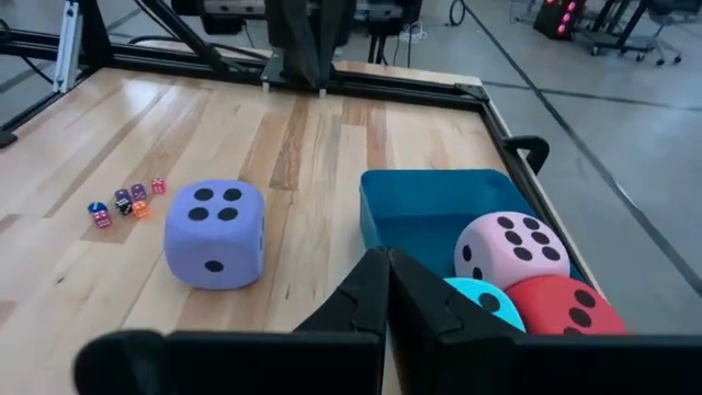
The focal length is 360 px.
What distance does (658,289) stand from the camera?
1521mm

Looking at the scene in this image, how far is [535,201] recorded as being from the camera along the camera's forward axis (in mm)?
496

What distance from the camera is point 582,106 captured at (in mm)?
2796

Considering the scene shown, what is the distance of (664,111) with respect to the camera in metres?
2.922

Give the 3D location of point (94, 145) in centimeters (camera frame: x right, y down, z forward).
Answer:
(-35.4, -7.4, 48.8)

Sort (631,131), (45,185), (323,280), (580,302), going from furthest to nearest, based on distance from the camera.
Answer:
(631,131) → (45,185) → (323,280) → (580,302)

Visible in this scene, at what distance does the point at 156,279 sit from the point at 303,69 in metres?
0.248

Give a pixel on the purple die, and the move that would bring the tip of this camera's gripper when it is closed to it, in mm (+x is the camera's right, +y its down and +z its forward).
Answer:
[214,233], offset (-126, 11, 192)

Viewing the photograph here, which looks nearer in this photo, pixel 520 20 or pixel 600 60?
pixel 600 60

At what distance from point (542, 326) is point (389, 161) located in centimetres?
32.6

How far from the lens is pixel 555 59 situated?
11.671 feet

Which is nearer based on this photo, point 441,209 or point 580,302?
point 580,302

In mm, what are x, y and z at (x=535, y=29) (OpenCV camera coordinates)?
(2228, -2047, 4268)

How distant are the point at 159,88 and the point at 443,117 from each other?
0.516 meters

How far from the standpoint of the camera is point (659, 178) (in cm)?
217.3

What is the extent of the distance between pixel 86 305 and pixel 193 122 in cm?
32.3

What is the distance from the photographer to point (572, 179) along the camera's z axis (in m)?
2.052

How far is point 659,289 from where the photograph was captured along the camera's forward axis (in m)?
1.522
